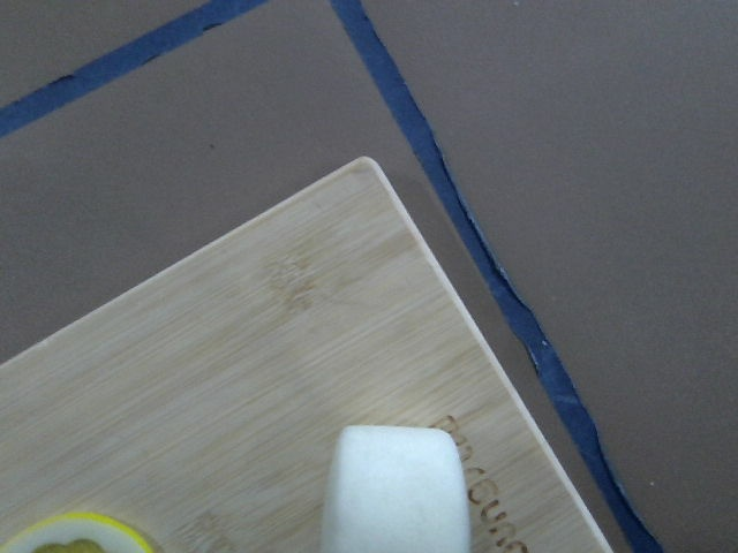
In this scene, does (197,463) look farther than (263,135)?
No

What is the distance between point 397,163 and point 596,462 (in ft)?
0.406

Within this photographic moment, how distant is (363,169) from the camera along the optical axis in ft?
0.566

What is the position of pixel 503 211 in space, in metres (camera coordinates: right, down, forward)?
(0.047, -0.024, 0.188)

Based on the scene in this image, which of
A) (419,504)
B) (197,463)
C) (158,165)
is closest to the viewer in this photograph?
(419,504)

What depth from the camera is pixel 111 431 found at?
168mm

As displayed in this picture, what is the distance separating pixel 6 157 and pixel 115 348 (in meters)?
0.083

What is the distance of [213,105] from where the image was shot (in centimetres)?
19.0

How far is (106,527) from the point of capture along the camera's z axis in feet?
0.539

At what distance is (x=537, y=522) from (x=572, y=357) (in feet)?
0.180

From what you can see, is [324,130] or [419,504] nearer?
[419,504]

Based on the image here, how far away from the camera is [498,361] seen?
18.4 cm

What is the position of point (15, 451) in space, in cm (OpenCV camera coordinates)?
(-11.1, 5.4, 16.8)

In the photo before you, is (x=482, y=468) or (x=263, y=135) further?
(x=263, y=135)

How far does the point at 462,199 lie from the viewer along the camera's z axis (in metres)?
0.187

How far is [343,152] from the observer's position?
0.189m

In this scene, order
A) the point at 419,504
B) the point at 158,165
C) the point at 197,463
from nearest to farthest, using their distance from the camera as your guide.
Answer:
1. the point at 419,504
2. the point at 197,463
3. the point at 158,165

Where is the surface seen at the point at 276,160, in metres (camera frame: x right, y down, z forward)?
(-0.033, -0.042, 0.188)

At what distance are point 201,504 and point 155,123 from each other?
0.424 ft

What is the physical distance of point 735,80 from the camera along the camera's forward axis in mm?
192

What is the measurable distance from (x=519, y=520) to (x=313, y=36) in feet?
0.583

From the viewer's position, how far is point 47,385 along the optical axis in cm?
16.9

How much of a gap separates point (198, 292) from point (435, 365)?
0.258ft
